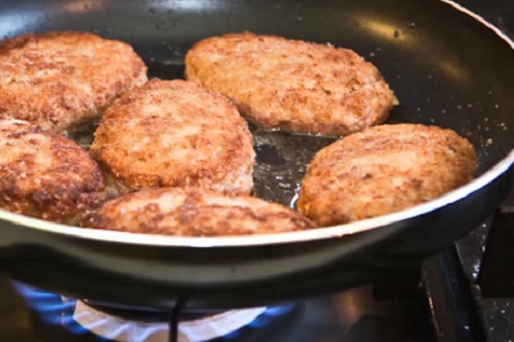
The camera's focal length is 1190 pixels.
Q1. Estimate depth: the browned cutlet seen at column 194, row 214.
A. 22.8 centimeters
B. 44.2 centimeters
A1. B. 44.2 centimeters

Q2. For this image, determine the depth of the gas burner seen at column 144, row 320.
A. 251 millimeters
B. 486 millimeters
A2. B. 486 millimeters

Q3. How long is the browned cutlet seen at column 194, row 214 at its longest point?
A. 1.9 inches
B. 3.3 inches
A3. B. 3.3 inches

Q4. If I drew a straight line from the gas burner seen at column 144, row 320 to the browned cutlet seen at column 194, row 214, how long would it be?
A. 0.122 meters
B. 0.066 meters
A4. B. 0.066 meters

